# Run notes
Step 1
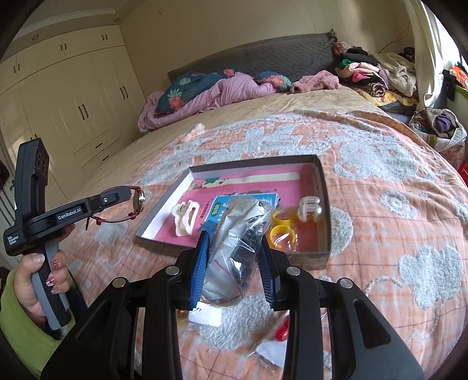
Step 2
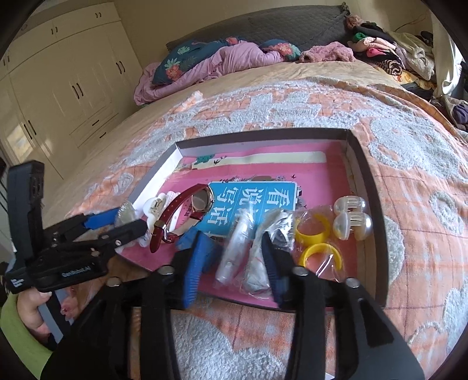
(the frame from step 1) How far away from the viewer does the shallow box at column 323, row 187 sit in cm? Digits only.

26.0

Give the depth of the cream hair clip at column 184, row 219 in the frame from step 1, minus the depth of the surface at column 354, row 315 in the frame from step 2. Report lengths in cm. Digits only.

24.9

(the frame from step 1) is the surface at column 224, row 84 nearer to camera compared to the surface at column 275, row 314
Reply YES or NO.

NO

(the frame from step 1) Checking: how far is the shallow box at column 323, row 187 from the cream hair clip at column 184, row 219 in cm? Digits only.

23.4

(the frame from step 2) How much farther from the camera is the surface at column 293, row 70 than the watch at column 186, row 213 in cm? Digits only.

55.8

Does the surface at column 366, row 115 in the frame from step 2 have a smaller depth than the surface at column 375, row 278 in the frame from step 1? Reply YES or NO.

NO

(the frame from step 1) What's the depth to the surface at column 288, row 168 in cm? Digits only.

36.0

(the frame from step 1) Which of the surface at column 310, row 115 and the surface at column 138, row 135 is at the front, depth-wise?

surface at column 310, row 115

